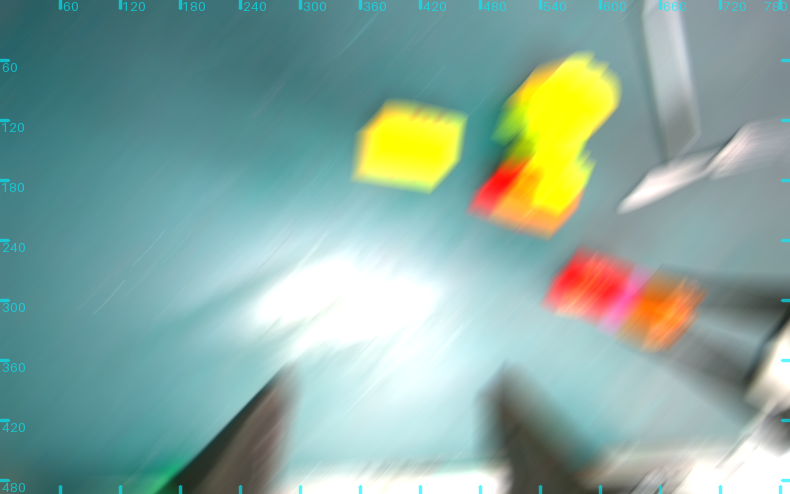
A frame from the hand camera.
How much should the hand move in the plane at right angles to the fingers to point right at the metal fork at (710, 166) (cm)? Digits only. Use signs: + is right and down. [+34.9, -1.8]
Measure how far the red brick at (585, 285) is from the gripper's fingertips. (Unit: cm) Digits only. 25.5
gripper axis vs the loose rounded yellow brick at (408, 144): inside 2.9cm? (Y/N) N
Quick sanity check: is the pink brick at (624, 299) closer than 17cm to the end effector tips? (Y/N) N
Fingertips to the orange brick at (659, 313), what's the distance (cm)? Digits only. 23.7
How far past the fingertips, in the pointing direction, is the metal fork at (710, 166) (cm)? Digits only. 23.8
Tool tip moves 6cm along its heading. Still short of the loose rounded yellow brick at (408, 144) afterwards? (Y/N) Y
